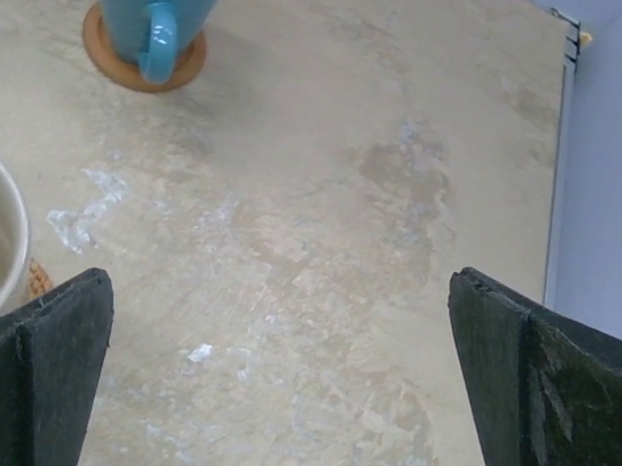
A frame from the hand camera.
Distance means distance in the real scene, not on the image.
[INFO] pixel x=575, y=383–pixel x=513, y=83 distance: 53 cm.
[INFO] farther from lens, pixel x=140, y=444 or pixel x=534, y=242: Pixel x=534, y=242.
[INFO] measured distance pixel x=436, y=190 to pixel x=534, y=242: 10 cm.
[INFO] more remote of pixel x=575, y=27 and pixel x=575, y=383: Pixel x=575, y=27.
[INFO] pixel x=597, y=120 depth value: 59 cm.
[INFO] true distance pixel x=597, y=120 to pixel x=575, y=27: 15 cm.
